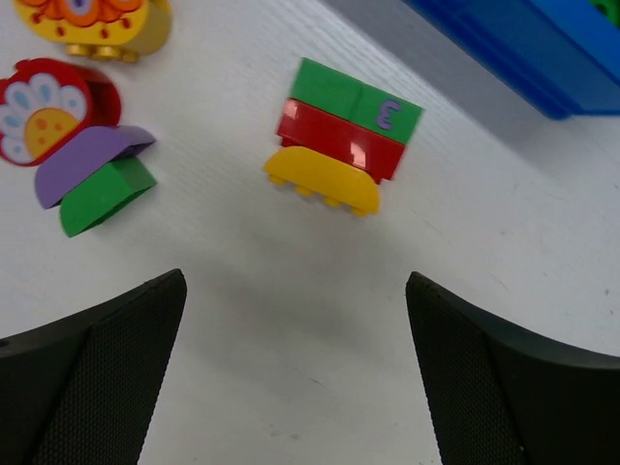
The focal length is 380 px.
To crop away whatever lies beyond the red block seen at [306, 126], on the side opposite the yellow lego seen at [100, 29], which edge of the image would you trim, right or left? right
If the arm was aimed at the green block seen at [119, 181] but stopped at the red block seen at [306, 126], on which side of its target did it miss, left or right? right
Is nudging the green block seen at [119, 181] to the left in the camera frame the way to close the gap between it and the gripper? no
